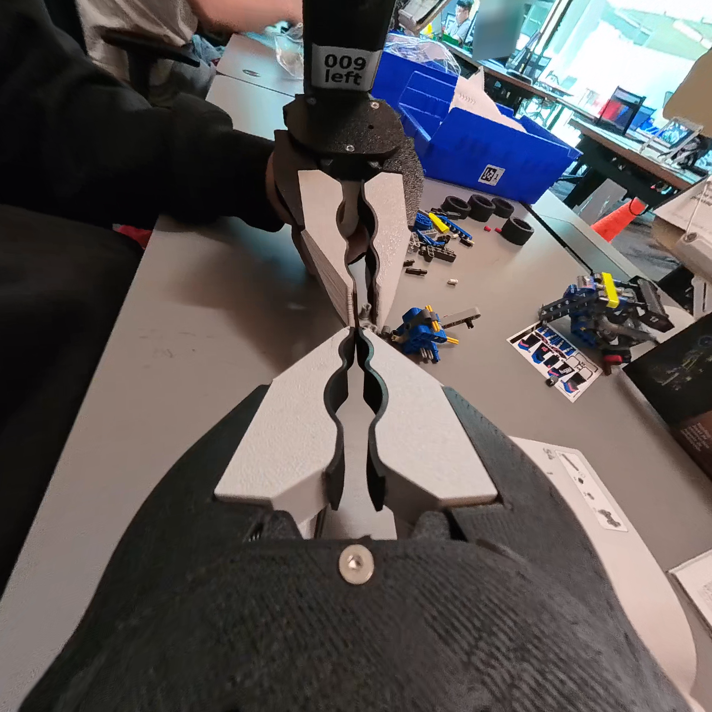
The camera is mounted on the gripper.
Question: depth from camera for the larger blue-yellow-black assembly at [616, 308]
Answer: Close to 29.1 cm.

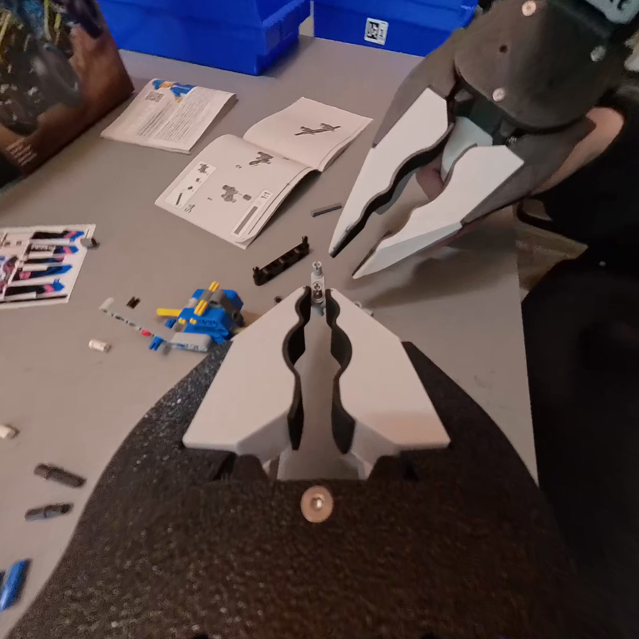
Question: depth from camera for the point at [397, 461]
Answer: Close to 6.0 cm.

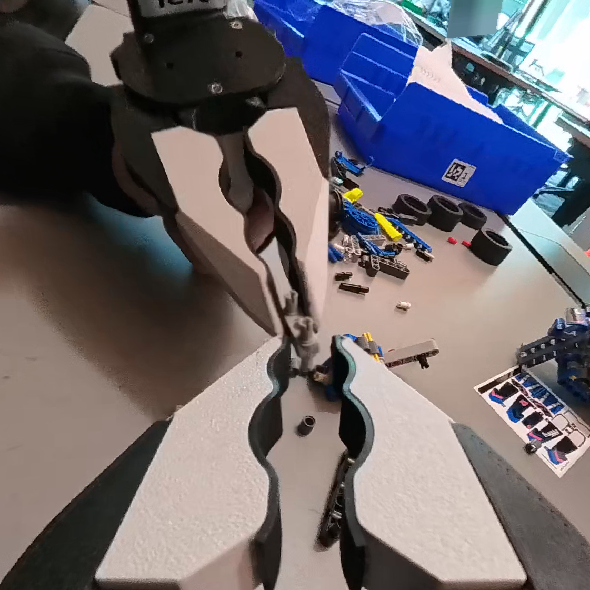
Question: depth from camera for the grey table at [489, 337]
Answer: Close to 36.3 cm.

